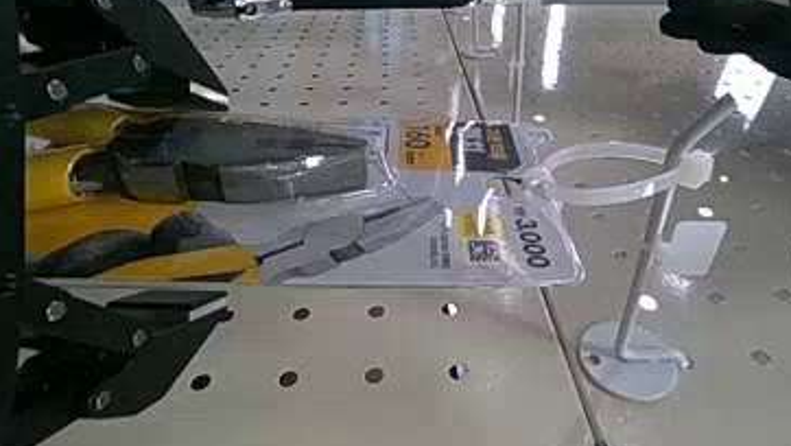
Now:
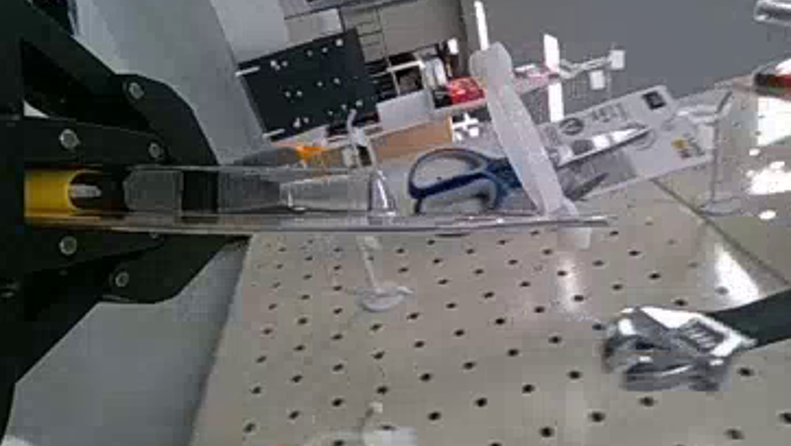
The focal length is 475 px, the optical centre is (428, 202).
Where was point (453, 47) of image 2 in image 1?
hidden
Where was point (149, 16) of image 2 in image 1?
out of view
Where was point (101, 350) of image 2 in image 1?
out of view
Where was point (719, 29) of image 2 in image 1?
hidden
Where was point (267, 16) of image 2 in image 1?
out of view
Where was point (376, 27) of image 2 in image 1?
out of view
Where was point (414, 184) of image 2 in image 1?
out of view
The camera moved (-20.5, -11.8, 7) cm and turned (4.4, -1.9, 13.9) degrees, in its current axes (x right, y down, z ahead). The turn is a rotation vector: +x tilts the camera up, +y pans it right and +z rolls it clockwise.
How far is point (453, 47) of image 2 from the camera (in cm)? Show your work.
Same point in image 1: hidden, so can't triangulate
Depth by eye: about 641.4 cm
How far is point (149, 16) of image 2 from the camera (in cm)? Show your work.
Same point in image 1: out of view, so can't triangulate
Depth by eye: about 282.2 cm
